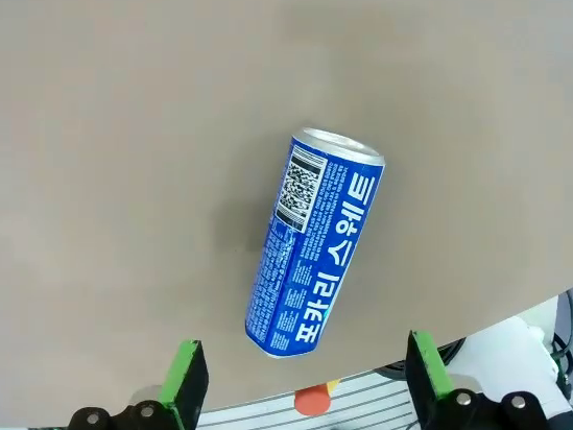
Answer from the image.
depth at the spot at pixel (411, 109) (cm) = 22.5
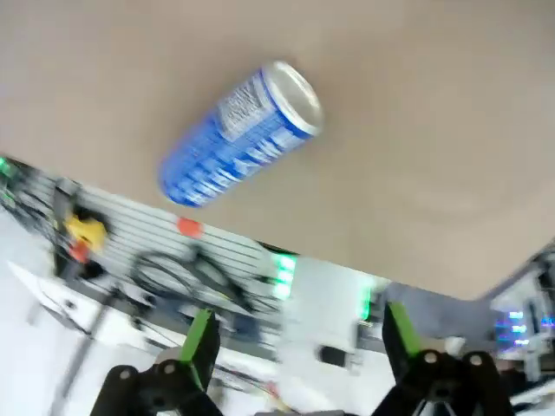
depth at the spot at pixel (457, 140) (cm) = 21.1
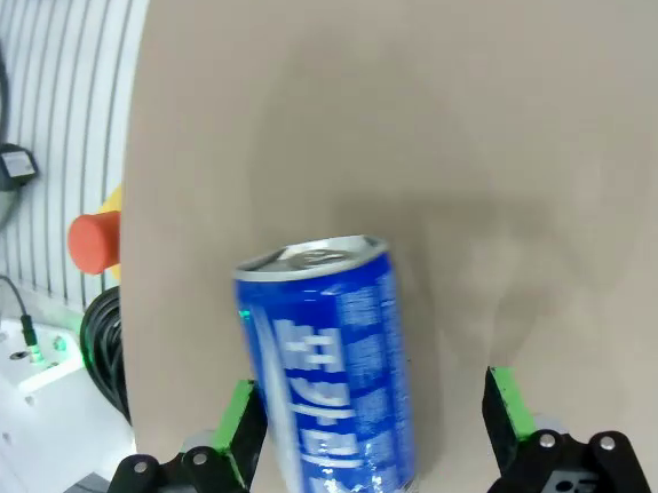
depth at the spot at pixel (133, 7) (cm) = 29.4
